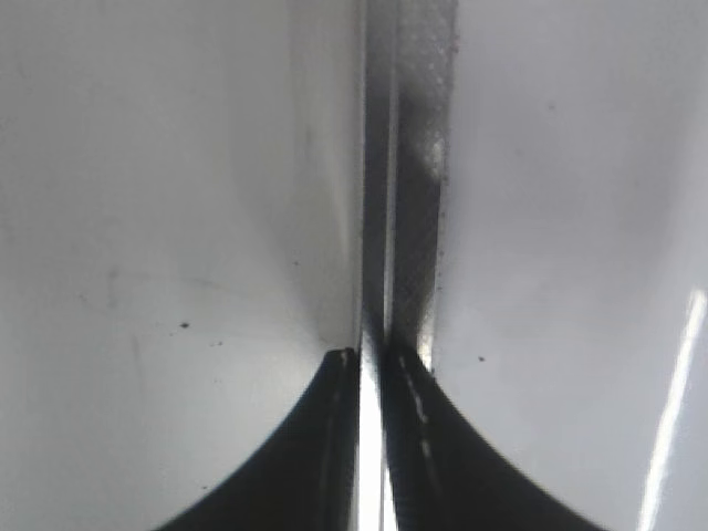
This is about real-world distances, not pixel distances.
Please estimate how far the spot at (x=257, y=45) lies from the spot at (x=430, y=87).
Around 3.1 cm
i need the depth for the spot at (x=324, y=476)
Around 7.4 cm
Who is nearer to the camera, the spot at (x=362, y=433) or the spot at (x=505, y=63)?
The spot at (x=505, y=63)
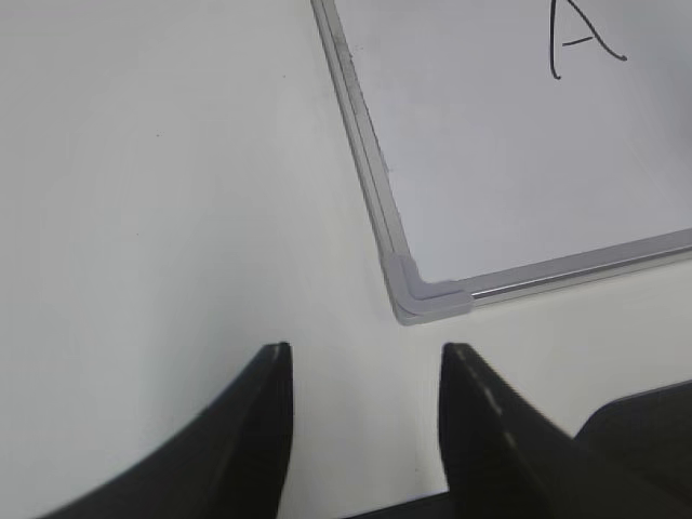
Please estimate how far the spot at (x=104, y=462) lies from the spot at (x=161, y=209).
Around 16.7 cm
i need the depth for the spot at (x=161, y=209)
Around 37.7 cm
Who is nearer to the camera, the spot at (x=181, y=239) or the spot at (x=501, y=423)?
The spot at (x=501, y=423)
